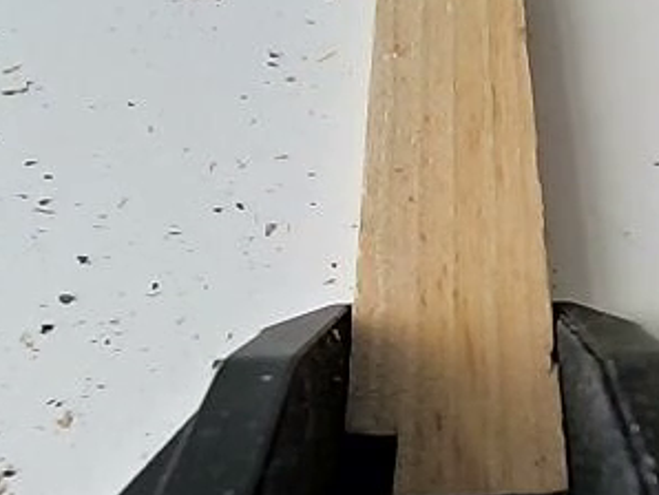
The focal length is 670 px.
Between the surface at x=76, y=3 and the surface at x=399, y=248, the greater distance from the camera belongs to the surface at x=76, y=3.
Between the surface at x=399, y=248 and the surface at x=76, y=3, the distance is 8.7 centimetres.
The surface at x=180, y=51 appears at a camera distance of 13.2 centimetres.
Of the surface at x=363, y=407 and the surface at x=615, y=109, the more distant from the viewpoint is the surface at x=615, y=109.
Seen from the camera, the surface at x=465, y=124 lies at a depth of 10.6 centimetres.
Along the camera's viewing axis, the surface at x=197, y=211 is 11.4 centimetres out.
